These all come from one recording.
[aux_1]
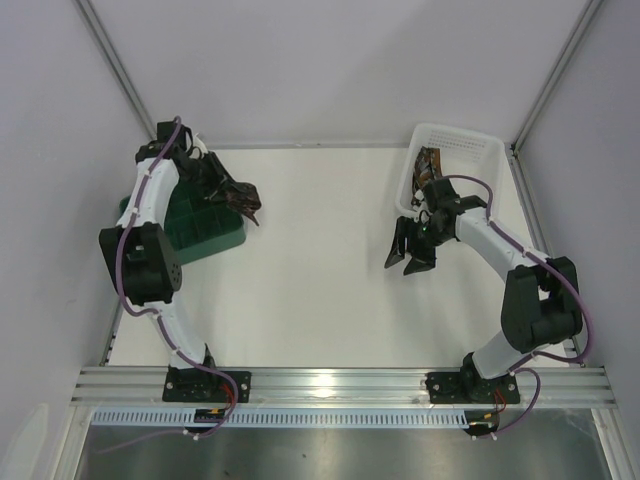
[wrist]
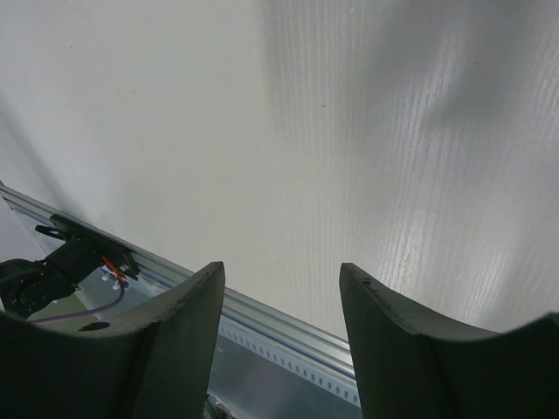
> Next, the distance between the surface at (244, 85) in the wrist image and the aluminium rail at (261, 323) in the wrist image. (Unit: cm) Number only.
31.8
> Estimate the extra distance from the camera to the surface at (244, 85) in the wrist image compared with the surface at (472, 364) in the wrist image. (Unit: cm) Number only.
17.9
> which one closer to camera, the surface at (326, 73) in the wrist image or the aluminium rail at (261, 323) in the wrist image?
surface at (326, 73) in the wrist image
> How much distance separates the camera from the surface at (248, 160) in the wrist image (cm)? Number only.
27.3
